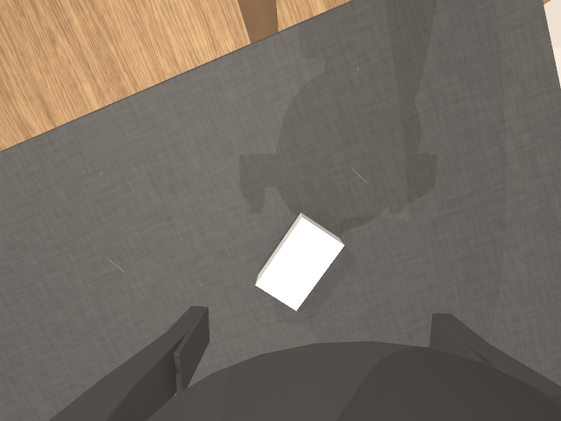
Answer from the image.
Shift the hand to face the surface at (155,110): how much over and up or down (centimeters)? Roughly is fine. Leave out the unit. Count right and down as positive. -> (-11, -10)
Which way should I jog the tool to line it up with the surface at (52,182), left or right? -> left
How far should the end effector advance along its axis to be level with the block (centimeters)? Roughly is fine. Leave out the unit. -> 8
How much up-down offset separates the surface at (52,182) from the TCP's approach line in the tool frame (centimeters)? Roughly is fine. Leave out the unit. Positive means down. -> -5
